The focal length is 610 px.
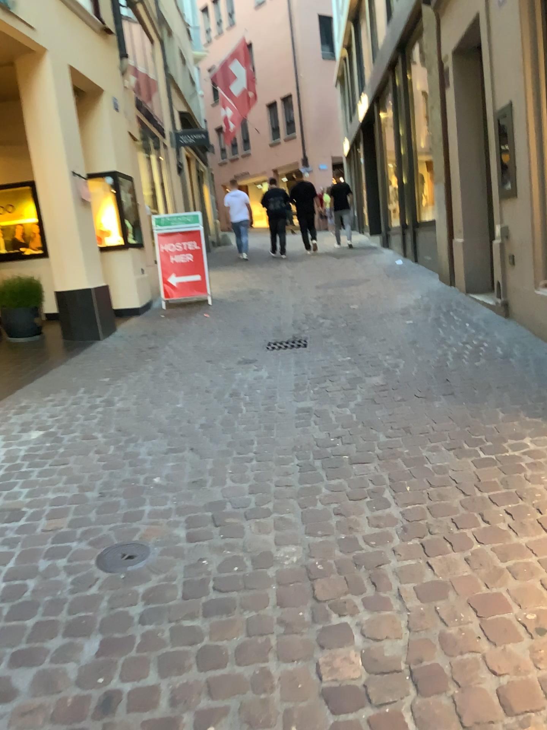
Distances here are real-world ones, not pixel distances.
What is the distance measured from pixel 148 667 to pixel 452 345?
3303 mm

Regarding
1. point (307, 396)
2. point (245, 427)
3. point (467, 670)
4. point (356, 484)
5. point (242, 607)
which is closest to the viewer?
point (467, 670)

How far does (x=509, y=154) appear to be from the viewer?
4.30 meters

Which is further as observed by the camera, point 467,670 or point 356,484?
point 356,484

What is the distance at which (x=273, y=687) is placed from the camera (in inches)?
60.3

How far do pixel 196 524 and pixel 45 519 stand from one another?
25.7 inches

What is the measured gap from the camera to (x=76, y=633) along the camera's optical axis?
5.83 ft

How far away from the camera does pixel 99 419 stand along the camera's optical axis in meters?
3.67

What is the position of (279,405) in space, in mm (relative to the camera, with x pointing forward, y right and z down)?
(3633, 42, 287)

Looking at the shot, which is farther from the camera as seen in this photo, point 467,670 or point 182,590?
point 182,590

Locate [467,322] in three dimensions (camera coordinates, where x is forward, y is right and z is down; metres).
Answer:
(4.96, 1.59, -0.28)

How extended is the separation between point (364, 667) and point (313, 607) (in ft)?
0.91

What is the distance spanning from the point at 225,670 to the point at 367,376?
2.54 metres

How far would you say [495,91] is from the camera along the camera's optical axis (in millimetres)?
4348

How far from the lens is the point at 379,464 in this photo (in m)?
2.68

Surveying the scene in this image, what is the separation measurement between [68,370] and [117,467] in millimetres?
2156

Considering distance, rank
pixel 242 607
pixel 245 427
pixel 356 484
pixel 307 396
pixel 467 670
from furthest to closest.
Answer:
pixel 307 396, pixel 245 427, pixel 356 484, pixel 242 607, pixel 467 670

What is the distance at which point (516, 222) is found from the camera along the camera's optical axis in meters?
4.39

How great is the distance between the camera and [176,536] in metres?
2.28

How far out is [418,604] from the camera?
1742 millimetres

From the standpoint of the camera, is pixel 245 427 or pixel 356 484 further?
pixel 245 427

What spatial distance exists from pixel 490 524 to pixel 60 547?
1.55 meters

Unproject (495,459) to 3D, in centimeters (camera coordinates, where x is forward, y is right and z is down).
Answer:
(252, 93, 42)
